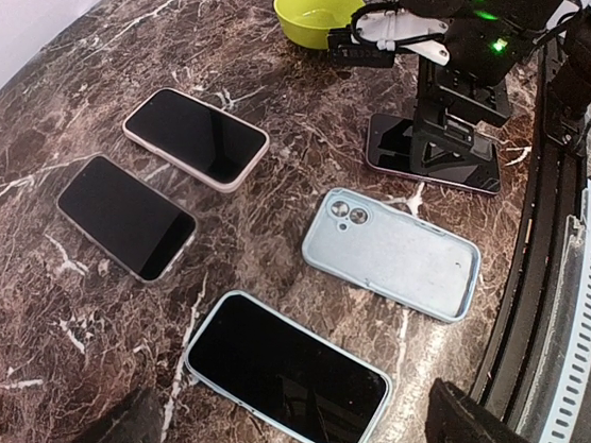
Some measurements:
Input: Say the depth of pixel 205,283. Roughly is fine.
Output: 12 inches
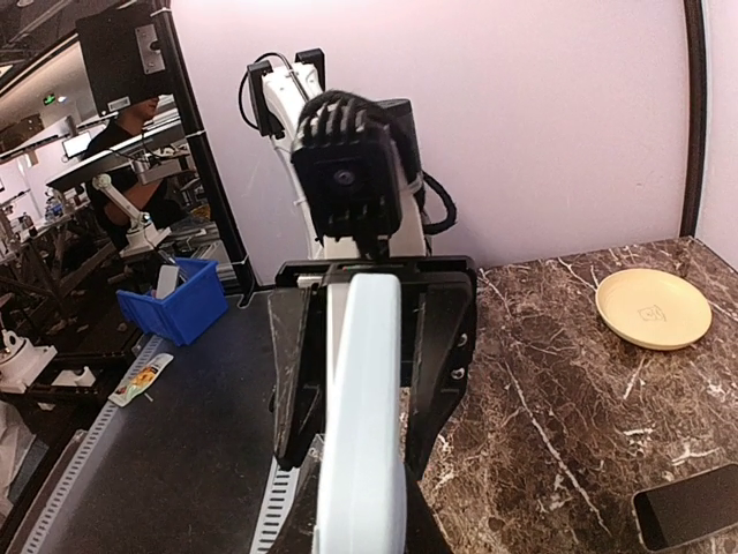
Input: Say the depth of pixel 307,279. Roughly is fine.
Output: 8 inches
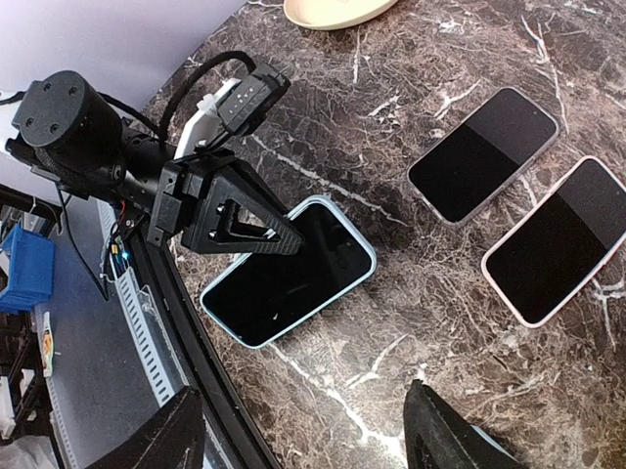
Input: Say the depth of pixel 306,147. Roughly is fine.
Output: 15 inches
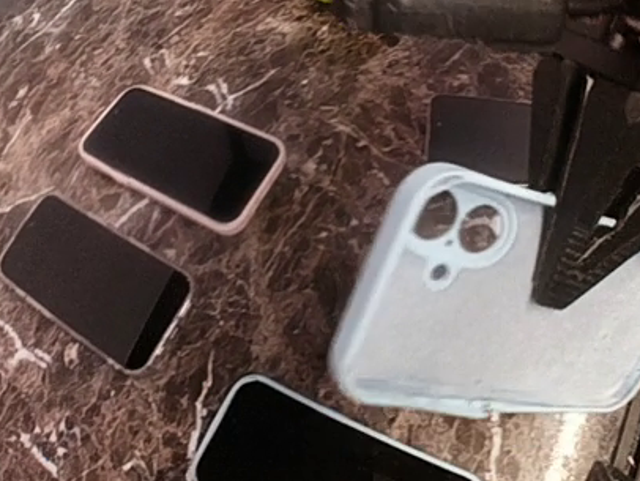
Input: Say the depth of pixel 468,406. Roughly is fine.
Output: 7 inches
